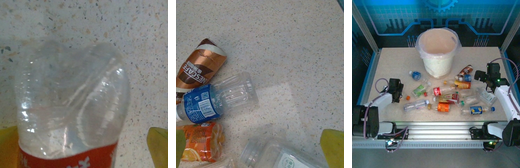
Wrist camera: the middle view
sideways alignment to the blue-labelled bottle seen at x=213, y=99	Left by 62 millimeters
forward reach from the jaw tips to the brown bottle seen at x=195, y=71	164 millimeters
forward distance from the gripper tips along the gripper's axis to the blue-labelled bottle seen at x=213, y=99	119 millimeters
